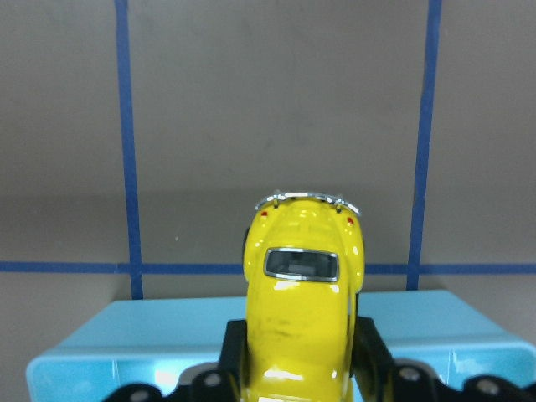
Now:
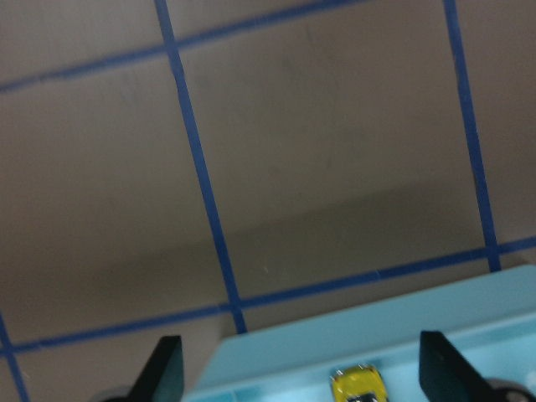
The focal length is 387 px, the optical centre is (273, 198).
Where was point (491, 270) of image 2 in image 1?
[407, 288]
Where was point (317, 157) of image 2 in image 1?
[257, 132]
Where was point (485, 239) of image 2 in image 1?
[409, 256]
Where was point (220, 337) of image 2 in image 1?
[113, 298]
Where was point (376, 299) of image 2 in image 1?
hidden
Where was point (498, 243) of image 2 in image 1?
[421, 263]
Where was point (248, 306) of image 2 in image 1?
[150, 273]
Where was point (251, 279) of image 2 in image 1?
[159, 245]
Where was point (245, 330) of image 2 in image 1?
[142, 296]
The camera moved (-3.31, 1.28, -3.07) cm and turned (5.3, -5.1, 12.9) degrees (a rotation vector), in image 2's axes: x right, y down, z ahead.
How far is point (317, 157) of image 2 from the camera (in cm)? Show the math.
In image 1: (257, 132)
Lens distortion: small
Without the rotation = (257, 132) rotated by (-5.3, 5.1, -12.9) degrees = (281, 169)
Disparity in x = 281 - 317 = -36 px
Pixels from centre = 281 - 273 = 8 px
Depth = (focal length · move right - pixels from centre · move ahead) / disparity = (387 · (-3.31) - 8 · (-3.07)) / (-36) = (-1280.97 - (-24.56)) / (-36) = -1256.41 / (-36) = 34.9 cm
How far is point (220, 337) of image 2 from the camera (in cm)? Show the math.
In image 1: (113, 298)
Lens distortion: small
Without the rotation = (113, 298) rotated by (-5.3, 5.1, -12.9) degrees = (177, 363)
Disparity in x = 177 - 220 = -43 px
Pixels from centre = 177 - 273 = -96 px
Depth = (focal length · move right - pixels from centre · move ahead) / disparity = (387 · (-3.31) - (-96) · (-3.07)) / (-43) = (-1280.97 - 294.72) / (-43) = -1575.69 / (-43) = 36.6 cm
